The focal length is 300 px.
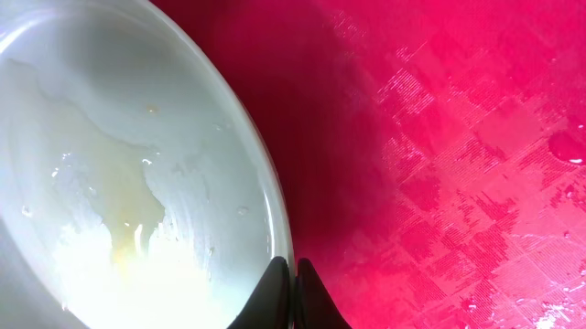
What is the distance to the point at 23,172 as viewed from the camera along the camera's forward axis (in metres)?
0.149

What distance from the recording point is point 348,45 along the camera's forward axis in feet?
0.292

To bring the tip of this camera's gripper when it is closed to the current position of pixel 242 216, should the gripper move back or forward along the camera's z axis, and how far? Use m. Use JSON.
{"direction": "forward", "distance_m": 0.021}

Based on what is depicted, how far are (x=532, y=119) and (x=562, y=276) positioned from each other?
47 mm

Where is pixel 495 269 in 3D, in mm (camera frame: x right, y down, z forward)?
(63, 32, 90)

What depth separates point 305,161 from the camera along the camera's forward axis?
102 mm

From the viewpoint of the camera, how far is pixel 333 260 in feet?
0.352

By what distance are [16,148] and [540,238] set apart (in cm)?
21.7

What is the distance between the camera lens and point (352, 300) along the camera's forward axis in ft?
0.355

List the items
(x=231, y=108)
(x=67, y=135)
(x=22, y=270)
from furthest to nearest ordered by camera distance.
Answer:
(x=22, y=270) > (x=67, y=135) > (x=231, y=108)

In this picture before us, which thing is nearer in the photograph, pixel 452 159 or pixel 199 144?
pixel 452 159

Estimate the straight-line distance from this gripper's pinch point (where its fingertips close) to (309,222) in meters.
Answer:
0.019

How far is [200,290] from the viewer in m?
0.132

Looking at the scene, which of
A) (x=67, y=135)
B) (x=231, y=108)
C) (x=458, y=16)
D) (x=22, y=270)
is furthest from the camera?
(x=22, y=270)

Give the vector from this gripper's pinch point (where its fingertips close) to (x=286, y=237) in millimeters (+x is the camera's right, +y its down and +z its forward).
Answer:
(-1, -8, 15)

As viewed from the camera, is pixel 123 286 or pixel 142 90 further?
pixel 123 286

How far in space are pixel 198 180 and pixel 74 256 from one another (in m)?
0.095

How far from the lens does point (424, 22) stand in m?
0.081

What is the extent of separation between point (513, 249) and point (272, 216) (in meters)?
0.077

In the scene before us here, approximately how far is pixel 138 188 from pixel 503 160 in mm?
136

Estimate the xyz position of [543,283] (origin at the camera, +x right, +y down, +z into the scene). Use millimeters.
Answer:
(75, 36, 87)

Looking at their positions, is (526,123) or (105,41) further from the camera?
(105,41)

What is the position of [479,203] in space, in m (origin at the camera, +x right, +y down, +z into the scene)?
(0.056, 0.012, 0.087)

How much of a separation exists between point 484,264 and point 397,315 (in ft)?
0.112

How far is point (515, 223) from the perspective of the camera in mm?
85

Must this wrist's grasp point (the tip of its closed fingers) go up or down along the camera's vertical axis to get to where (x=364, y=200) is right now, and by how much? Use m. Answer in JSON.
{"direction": "up", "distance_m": 0.023}

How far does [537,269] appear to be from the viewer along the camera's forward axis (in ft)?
0.283
